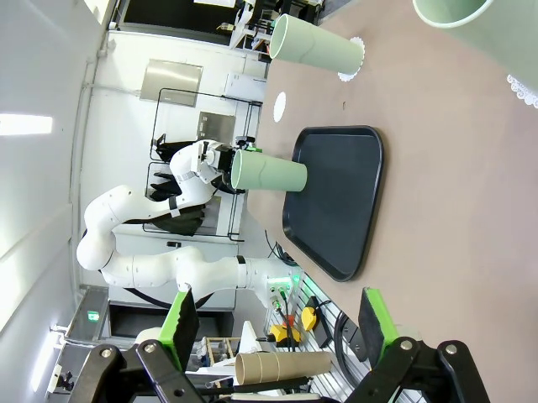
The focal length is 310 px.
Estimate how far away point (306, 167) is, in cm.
68.6
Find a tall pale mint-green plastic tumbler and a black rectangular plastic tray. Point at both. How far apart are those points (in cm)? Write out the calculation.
Tall pale mint-green plastic tumbler: pixel (258, 171), depth: about 62.9 cm
Black rectangular plastic tray: pixel (328, 217), depth: about 57.8 cm
Offset in the image plane: about 16.5 cm
Depth offset = 62.9 - 57.8 = 5.1 cm
Total distance = sqrt(offset in the image plane^2 + depth offset^2) = sqrt(16.5^2 + 5.1^2) = 17.3 cm
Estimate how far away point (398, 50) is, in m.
0.40
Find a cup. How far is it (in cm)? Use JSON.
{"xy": [298, 41], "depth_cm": 44.9}
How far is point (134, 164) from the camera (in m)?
4.02
